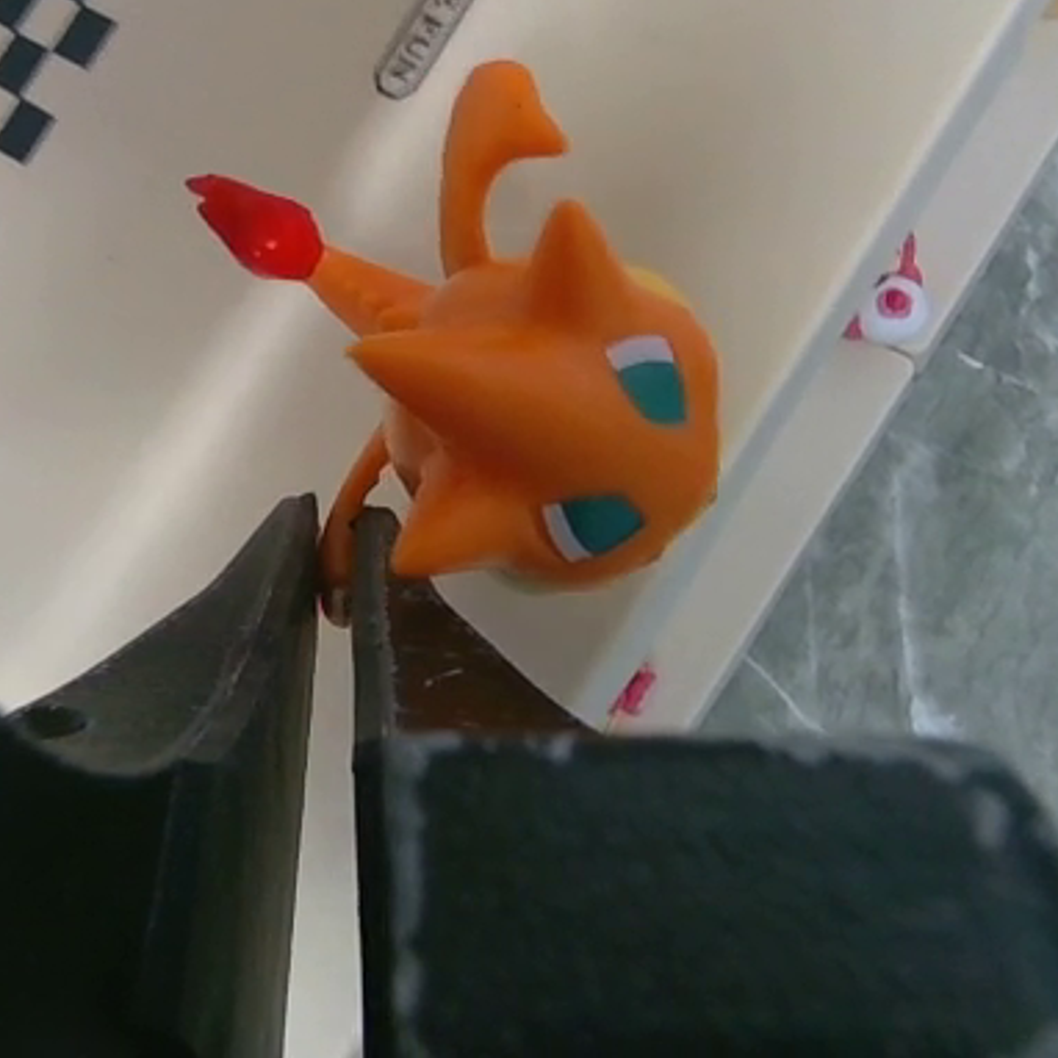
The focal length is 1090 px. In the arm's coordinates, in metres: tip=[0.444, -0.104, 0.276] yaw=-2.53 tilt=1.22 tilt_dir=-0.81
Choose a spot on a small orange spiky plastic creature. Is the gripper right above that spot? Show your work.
Small orange spiky plastic creature: pixel (547, 436)
Going straight down, the gripper lands at: (410, 565)
Error right in the picture: about 0.037 m
Error up in the picture: about 0.001 m
Picture right, in the arm's axes = (cos(yaw), sin(yaw)) = (cos(-2.53), sin(-2.53)) = (-0.819, -0.574)
Picture up, in the arm's axes = (-sin(yaw), cos(yaw)) = (0.574, -0.819)
Move = error right * picture right + error up * picture up = 0.037 * (-0.819, -0.574) + 0.001 * (0.574, -0.819) = (-0.030, -0.022) m
Goal = tip + move = (0.444, -0.104) + (-0.030, -0.022) = (0.414, -0.126) m
Distance to move = sqrt((-0.030)^2 + (-0.022)^2) = 0.037 m
Lined up (within 0.02 m)? 0.037 >= 0.02, so no
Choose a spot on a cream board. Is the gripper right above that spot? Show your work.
Cream board: pixel (98, 408)
Going straight down, the gripper lands at: (410, 565)
Error right in the picture: about -0.063 m
Error up in the picture: about 0.032 m
Picture right, in the arm's axes = (cos(yaw), sin(yaw)) = (cos(-2.53), sin(-2.53)) = (-0.819, -0.574)
Picture up, in the arm's axes = (-sin(yaw), cos(yaw)) = (0.574, -0.819)
Move = error right * picture right + error up * picture up = -0.063 * (-0.819, -0.574) + 0.032 * (0.574, -0.819) = (0.070, 0.010) m
Goal = tip + move = (0.444, -0.104) + (0.070, 0.010) = (0.514, -0.094) m
Distance to move = sqrt(0.070^2 + 0.010^2) = 0.071 m
Lined up (within 0.02 m)? 0.071 >= 0.02, so no
